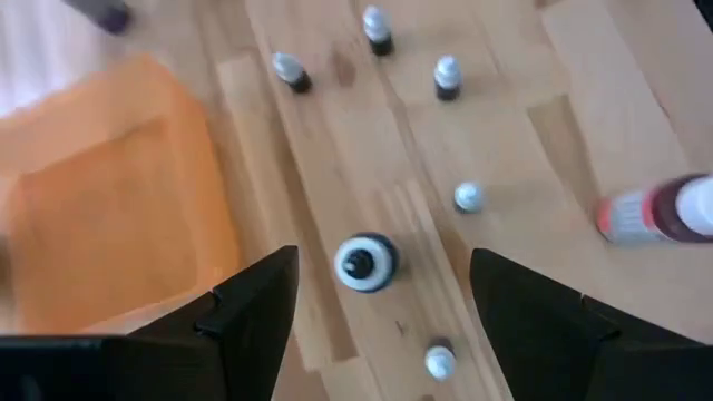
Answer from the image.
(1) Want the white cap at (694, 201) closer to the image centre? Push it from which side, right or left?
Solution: right
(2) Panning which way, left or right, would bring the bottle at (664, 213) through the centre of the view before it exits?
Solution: right
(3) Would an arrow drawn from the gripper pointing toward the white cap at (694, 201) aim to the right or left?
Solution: right
